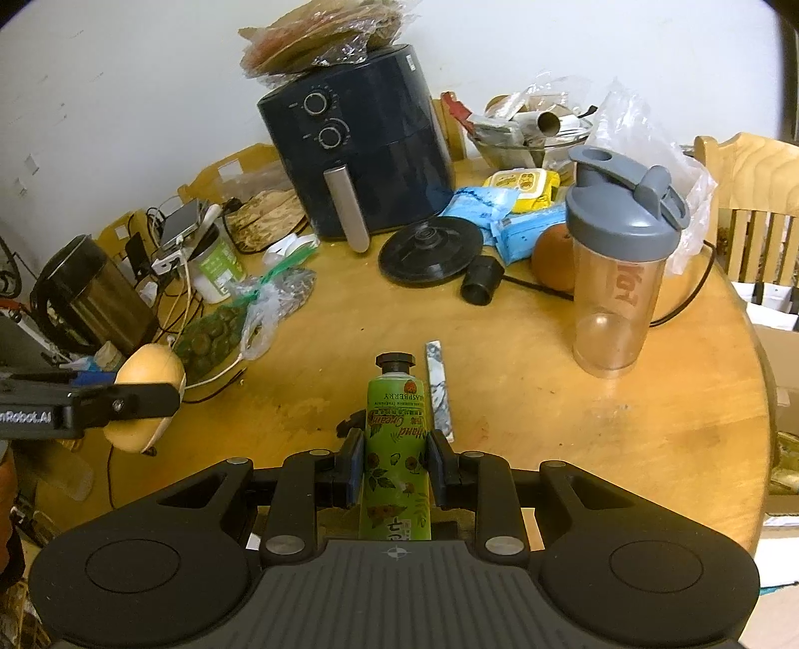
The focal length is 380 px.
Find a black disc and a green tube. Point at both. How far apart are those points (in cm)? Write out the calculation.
Black disc: pixel (431, 251), depth ≈ 49.6 cm
Green tube: pixel (395, 503), depth ≈ 12.7 cm
Gap across the image ≈ 19.4 cm
Depth gap = 49.6 − 12.7 = 36.9 cm
Straight-line distance = √(gap across the image² + depth gap²) = √(19.4² + 36.9²) = 41.7 cm
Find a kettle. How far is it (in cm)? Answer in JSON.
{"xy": [98, 307], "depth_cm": 54.5}
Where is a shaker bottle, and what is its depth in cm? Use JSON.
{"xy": [628, 217], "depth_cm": 19.8}
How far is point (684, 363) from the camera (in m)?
0.30
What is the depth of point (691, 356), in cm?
30.1
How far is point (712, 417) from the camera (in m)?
0.26
